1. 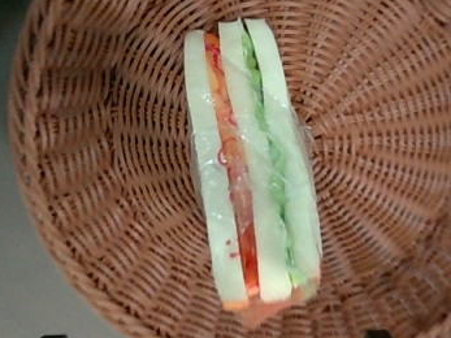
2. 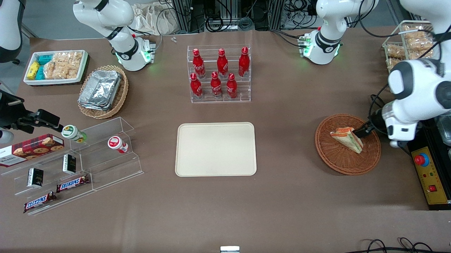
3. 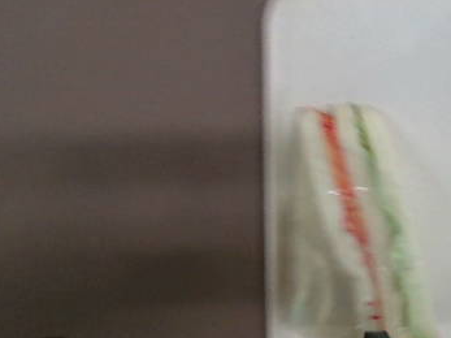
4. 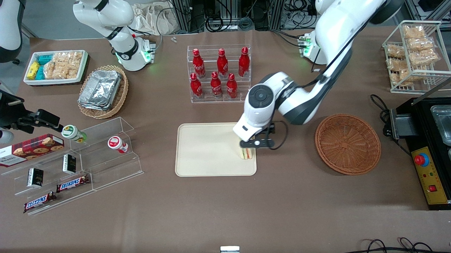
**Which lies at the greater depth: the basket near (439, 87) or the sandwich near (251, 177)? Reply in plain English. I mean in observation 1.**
Probably the basket.

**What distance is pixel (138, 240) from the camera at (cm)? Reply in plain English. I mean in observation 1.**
Around 33.5cm.

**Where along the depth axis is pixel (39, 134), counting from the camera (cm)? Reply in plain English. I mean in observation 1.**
I'd estimate 28.7cm.

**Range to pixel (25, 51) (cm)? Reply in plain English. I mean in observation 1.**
It's about 26.9cm away.

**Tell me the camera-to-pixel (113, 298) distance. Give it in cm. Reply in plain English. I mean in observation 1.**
Looks like 31.2cm.

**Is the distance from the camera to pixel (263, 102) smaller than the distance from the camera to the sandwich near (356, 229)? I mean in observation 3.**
no

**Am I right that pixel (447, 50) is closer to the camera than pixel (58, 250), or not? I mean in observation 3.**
yes

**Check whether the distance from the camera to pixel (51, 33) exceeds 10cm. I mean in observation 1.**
yes

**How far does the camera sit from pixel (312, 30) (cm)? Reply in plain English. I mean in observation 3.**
Somewhere near 29.4cm.

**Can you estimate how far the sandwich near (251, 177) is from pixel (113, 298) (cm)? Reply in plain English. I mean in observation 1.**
13.7cm or so.

